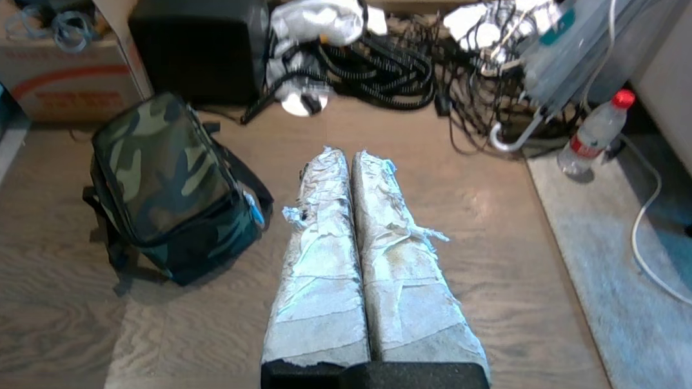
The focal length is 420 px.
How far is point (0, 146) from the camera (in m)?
0.972
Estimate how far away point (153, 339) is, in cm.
72.5
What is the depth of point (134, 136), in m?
0.763
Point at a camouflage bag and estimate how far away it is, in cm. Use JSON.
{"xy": [171, 188], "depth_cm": 70.1}
